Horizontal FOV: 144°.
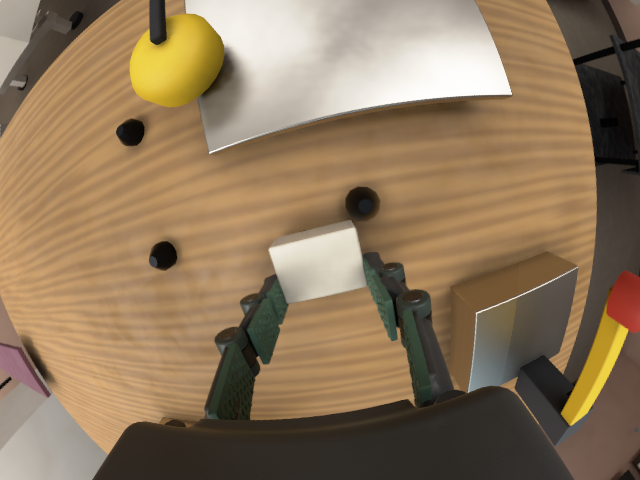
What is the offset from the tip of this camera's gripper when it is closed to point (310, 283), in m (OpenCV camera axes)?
(-0.009, -0.004, 0.006)

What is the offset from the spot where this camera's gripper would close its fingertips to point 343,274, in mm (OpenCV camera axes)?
(13, -11, 4)

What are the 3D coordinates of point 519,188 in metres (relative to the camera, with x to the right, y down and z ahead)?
(0.185, -0.048, 0.182)

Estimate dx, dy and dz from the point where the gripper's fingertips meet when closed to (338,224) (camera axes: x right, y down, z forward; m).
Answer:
(0.011, -0.045, 0.016)

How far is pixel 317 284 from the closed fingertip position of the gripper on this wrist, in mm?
8

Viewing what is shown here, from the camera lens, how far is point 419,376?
0.206 ft

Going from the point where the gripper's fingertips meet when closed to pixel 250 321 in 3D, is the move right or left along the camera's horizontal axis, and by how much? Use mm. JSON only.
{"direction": "left", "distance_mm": 40}

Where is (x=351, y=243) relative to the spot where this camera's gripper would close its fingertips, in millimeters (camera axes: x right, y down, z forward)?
(18, -32, -2)

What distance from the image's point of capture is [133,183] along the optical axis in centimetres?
19.1

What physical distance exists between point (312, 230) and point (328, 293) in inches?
1.84

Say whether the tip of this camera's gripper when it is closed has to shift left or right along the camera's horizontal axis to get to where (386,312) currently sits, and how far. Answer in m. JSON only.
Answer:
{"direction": "right", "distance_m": 0.028}

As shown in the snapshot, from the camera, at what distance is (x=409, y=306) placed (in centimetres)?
9.9

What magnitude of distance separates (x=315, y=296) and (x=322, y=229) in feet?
0.156

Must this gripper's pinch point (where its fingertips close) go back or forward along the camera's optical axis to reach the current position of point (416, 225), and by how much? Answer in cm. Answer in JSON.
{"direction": "forward", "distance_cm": 2.8}

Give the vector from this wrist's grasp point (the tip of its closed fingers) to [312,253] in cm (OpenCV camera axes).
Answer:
(-0.8, -2.5, 0.1)

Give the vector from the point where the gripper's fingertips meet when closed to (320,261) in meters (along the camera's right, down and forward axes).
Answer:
(-0.002, -0.020, 0.002)

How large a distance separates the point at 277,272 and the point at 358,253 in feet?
0.185

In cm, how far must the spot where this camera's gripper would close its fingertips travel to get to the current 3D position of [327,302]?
5.1

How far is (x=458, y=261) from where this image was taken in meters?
0.201

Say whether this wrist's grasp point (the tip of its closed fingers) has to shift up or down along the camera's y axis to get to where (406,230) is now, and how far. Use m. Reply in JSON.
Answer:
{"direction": "up", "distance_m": 0.042}
